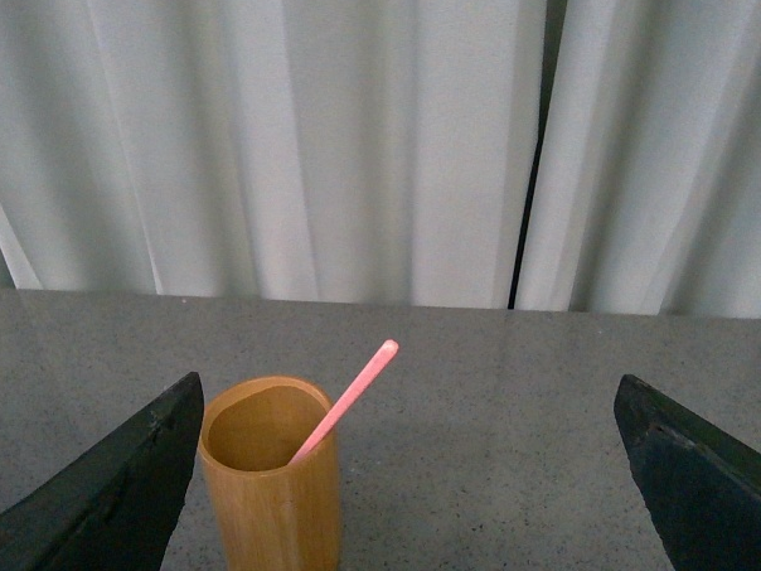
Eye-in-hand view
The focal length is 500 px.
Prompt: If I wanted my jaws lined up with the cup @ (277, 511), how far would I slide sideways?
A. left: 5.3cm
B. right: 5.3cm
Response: A

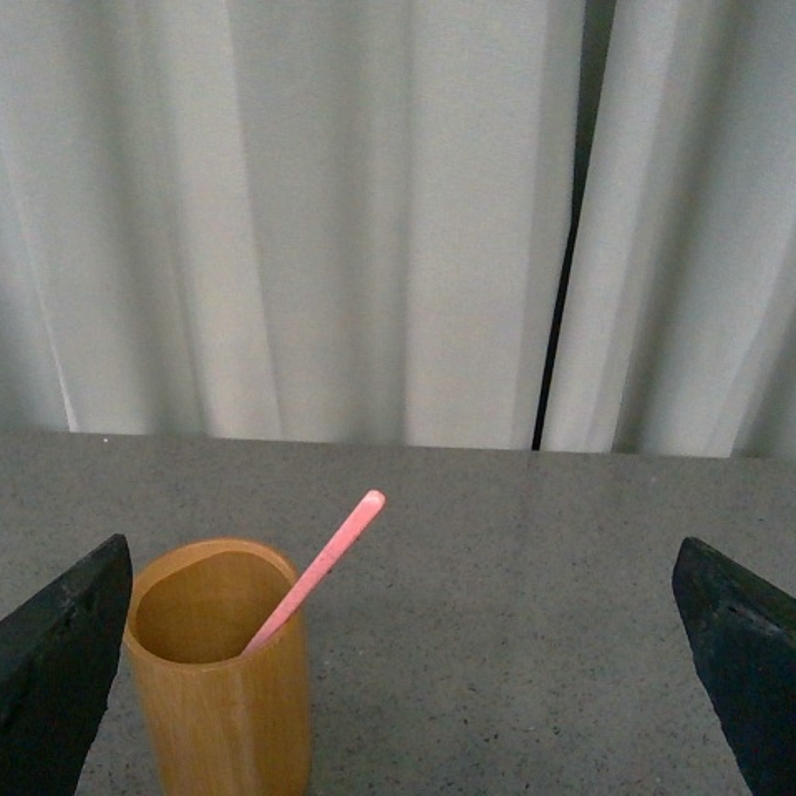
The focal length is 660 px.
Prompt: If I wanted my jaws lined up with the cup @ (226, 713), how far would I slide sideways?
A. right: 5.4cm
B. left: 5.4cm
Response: B

